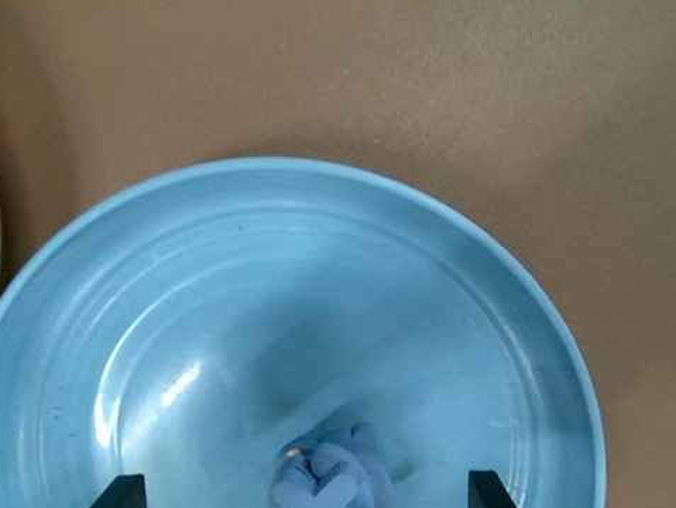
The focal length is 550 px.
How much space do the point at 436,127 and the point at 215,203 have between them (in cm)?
7.4

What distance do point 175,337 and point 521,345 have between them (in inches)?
4.47

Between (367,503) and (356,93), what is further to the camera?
(356,93)

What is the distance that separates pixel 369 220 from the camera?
0.170 m

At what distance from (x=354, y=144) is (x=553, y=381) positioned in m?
0.097

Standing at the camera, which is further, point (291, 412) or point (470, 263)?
point (291, 412)

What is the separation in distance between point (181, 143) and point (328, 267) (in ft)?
0.208

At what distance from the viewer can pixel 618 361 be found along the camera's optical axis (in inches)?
7.16

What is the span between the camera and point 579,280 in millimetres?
180

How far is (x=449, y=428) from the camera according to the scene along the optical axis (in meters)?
0.182

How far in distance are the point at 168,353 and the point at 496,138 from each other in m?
0.130

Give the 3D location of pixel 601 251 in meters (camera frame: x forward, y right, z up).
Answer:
(0.179, 0.087, 0.001)

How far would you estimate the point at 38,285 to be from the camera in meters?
0.163

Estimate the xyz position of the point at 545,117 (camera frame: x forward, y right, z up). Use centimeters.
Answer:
(17.6, 6.6, 4.3)

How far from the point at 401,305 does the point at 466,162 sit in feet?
0.167

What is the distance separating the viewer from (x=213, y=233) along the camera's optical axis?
17.5 cm

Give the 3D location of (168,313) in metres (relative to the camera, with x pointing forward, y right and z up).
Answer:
(0.182, -0.057, -0.020)

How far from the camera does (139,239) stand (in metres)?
0.171

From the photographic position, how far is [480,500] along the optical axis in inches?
5.03

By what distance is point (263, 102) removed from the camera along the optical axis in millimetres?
180
